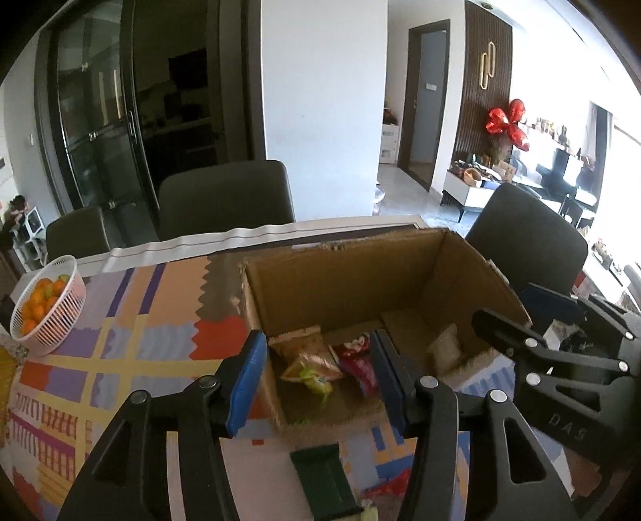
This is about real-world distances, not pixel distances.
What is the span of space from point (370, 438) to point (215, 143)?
5.205 feet

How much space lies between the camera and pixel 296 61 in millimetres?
813

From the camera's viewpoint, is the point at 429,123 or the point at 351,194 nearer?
the point at 351,194

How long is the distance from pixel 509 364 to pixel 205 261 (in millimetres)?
571

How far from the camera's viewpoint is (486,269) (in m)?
0.21

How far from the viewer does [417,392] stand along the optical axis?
72 mm

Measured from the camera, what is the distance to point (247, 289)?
199 millimetres

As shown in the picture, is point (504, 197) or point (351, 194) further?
point (351, 194)

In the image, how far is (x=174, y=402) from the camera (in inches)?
2.58

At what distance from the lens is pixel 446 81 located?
1653mm

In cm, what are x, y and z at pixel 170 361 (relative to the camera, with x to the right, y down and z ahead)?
(-20.7, 12.5, 28.8)

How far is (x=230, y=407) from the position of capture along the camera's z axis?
0.07 metres

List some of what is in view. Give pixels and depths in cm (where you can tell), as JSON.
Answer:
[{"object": "tan-and-green snack packet", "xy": [309, 361], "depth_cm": 24.9}, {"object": "green packet", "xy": [321, 477], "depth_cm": 18.6}, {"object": "table", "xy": [170, 300], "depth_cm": 37.3}, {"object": "pale packet", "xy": [445, 349]}, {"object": "open cardboard box", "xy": [341, 289], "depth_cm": 26.7}, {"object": "red packet", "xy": [357, 365], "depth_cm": 26.6}]

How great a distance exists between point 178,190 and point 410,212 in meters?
2.06

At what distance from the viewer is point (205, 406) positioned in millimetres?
63

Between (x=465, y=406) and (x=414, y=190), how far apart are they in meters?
2.88

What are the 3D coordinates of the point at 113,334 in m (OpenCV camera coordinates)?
(-0.352, 0.106, 0.307)

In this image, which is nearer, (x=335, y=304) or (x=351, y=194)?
(x=335, y=304)
